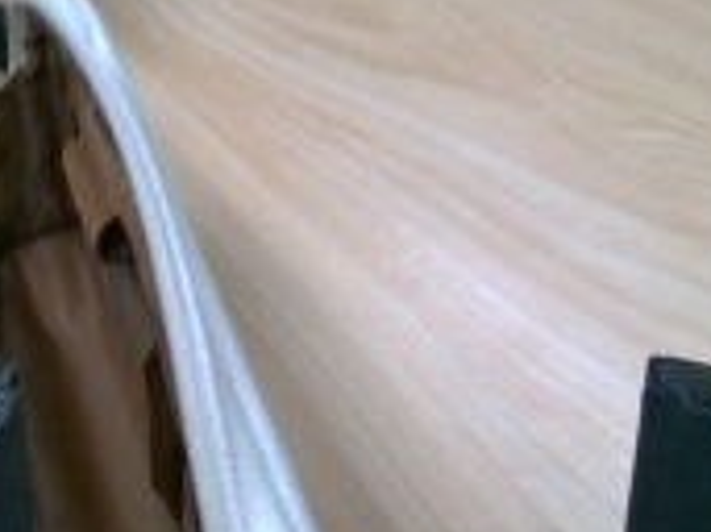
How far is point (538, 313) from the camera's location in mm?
266

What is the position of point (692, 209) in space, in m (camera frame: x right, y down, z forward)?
(0.100, -0.016, 0.287)

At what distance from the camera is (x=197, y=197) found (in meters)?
0.304

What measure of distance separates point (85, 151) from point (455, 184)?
0.143 meters

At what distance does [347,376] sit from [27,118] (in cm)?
11.6

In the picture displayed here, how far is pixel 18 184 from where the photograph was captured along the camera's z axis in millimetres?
268

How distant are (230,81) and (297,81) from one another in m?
0.025

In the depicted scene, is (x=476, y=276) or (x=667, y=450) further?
(x=476, y=276)

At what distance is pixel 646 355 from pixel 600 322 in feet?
0.051

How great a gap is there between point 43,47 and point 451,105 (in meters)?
0.143

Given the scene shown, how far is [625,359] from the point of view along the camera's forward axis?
0.255m

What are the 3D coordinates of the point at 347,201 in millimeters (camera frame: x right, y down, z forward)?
(-4, -20, 298)

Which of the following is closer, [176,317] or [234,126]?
[176,317]

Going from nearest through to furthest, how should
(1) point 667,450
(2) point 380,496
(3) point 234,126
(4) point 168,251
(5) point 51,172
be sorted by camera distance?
(1) point 667,450 → (4) point 168,251 → (2) point 380,496 → (5) point 51,172 → (3) point 234,126

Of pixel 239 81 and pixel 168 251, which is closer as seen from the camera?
pixel 168 251

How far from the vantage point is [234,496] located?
0.398 ft

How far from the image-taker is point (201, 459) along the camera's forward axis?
0.406ft

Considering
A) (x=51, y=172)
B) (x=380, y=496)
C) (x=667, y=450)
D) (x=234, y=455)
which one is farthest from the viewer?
(x=51, y=172)

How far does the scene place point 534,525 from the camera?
0.741 feet

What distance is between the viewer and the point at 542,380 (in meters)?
0.252

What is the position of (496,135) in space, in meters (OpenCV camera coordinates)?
(0.045, -0.043, 0.312)

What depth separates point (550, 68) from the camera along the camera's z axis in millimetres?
330

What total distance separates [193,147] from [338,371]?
0.109 m
